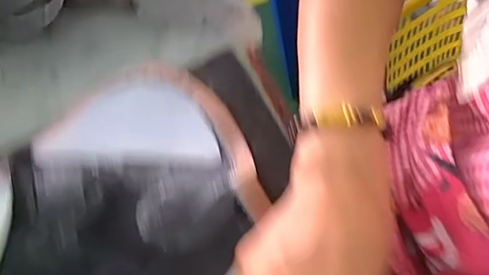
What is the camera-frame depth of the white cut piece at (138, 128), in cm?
36.6
